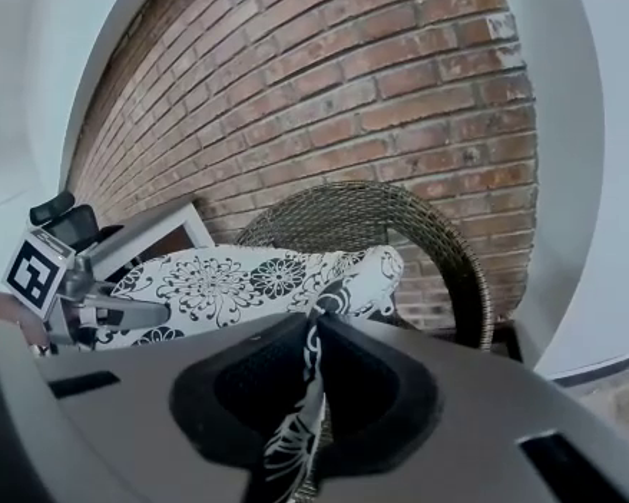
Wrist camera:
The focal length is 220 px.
Say how far pixel (x=184, y=123) is from pixel (x=214, y=30). In mm, please. Roughly is fine.
Answer: Around 317 mm, point to point.
What's the straight distance from pixel (x=290, y=111) over to pixel (x=241, y=96), in mm? Roughly is fine.
Answer: Somewhere around 152 mm.
distance from camera to pixel (x=214, y=30), in mm? Roughly is fine.
Answer: Roughly 355 mm from the viewpoint.
